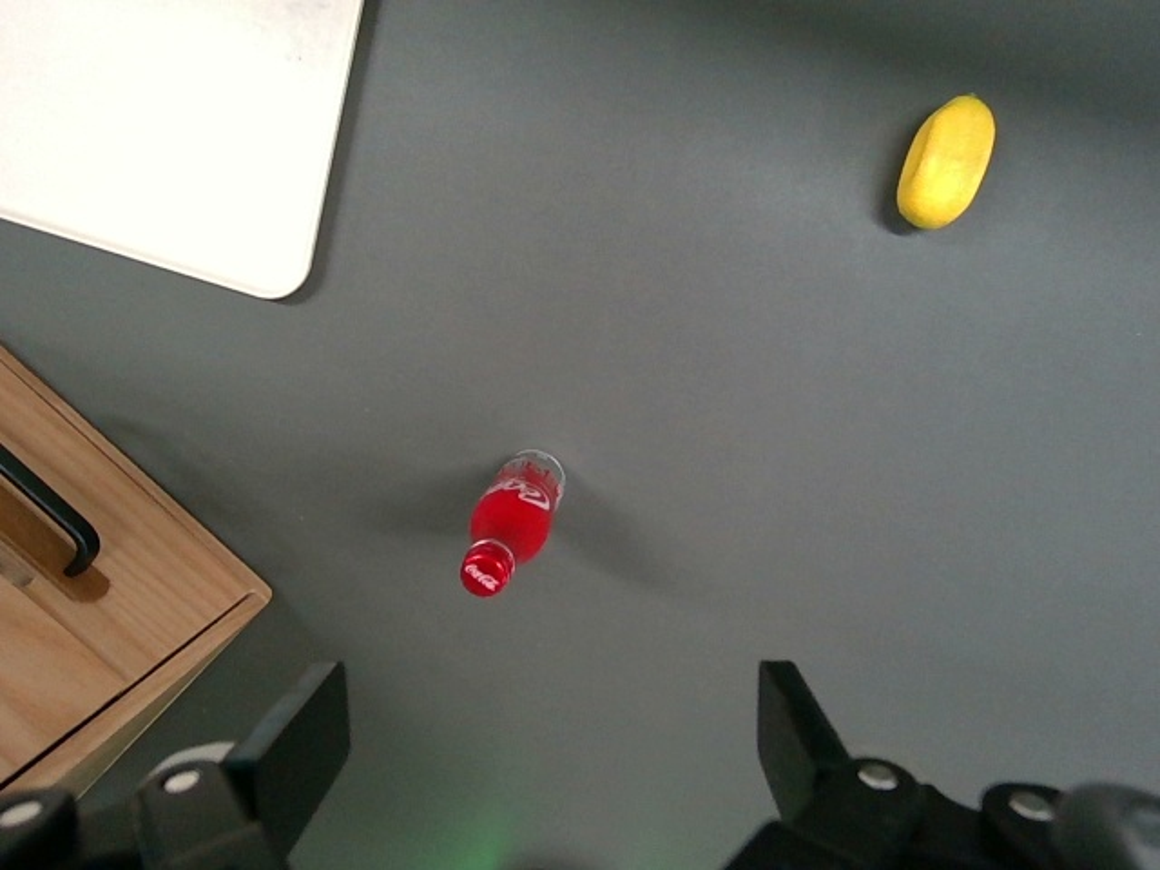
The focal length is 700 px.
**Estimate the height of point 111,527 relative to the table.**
75 millimetres.

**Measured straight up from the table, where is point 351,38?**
0 millimetres.

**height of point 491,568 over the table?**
189 millimetres.

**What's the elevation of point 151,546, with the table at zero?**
62 millimetres.

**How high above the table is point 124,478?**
22 millimetres.

